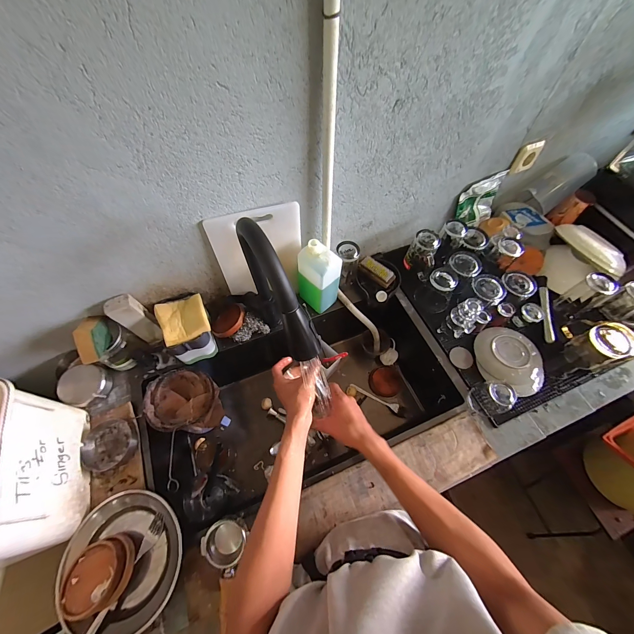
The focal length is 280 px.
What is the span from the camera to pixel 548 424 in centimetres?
66.5

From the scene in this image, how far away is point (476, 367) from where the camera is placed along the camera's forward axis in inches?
28.19

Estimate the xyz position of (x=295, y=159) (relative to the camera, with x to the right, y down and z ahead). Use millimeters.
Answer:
(-40, -289, 520)

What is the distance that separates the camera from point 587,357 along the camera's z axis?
25.66 inches

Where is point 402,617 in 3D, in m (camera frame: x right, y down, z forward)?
(0.090, 0.316, 0.297)

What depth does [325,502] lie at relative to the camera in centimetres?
56.8

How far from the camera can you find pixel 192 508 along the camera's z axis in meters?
0.726

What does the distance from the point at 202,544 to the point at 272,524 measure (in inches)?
6.47

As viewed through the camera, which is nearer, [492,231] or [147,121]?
[147,121]

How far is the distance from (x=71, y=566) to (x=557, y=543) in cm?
187.4

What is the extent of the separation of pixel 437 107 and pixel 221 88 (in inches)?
16.22

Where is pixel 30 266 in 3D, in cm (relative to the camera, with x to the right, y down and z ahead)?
(-49.4, -8.7, 48.8)

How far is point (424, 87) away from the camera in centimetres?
50.5

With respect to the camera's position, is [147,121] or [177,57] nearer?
[177,57]

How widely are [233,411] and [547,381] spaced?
0.963 meters

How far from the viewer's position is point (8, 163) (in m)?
0.362

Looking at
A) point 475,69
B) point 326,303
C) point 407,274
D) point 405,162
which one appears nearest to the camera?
point 475,69

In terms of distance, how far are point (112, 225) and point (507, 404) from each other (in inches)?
33.13

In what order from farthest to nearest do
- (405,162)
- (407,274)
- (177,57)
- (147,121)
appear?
(407,274)
(405,162)
(147,121)
(177,57)

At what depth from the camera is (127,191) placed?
1.463ft

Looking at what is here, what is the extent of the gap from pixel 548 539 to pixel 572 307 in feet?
4.226

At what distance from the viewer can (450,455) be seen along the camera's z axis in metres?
0.615

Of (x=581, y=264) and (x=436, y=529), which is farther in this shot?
(x=581, y=264)
